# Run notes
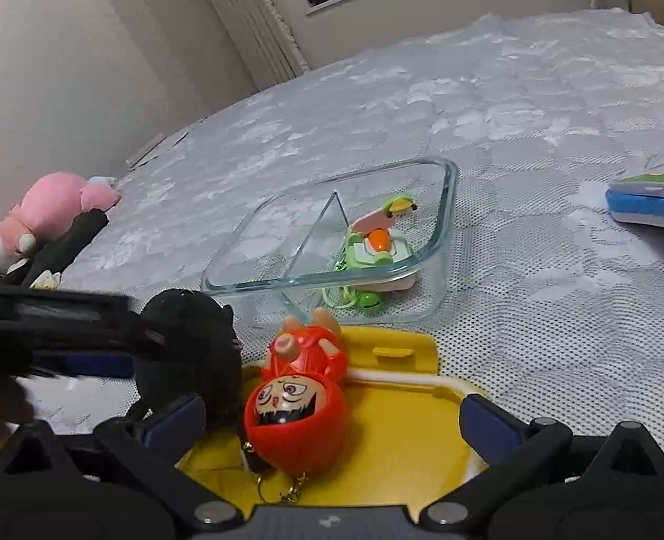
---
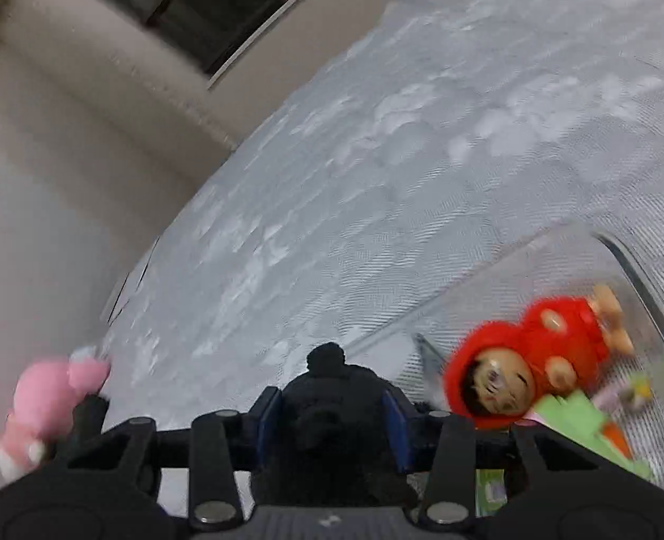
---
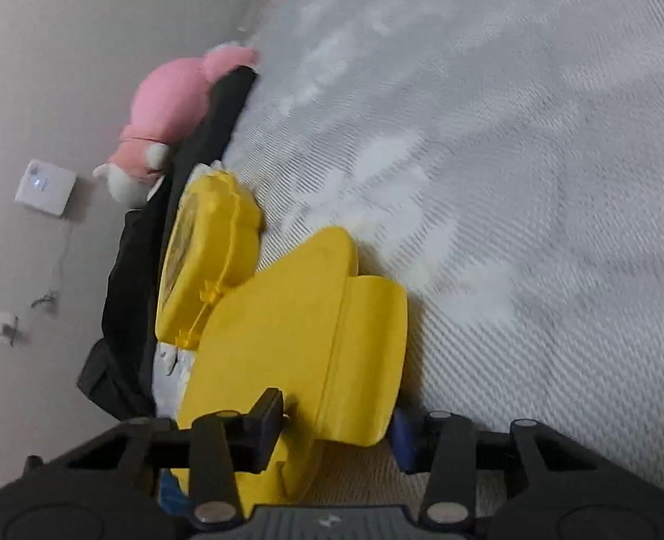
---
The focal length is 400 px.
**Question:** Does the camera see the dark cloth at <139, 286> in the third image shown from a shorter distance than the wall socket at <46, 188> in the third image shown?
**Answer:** Yes

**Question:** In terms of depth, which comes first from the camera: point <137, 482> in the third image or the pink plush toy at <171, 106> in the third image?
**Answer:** Point <137, 482> in the third image

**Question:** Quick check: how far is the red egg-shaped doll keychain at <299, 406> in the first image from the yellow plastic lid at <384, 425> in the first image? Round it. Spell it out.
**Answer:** Five centimetres

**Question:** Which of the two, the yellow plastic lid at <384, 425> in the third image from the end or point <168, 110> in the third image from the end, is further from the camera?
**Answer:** Point <168, 110> in the third image from the end

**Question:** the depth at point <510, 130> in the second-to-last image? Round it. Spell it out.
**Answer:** Thirty centimetres

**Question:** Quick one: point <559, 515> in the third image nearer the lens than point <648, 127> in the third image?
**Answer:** Yes

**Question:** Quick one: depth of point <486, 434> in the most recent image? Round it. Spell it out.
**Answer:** Nine centimetres

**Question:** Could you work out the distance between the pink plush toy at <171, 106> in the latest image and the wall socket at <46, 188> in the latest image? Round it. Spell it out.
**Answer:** Forty-four centimetres

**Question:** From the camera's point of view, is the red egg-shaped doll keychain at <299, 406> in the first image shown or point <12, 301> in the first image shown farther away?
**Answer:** The red egg-shaped doll keychain at <299, 406> in the first image shown

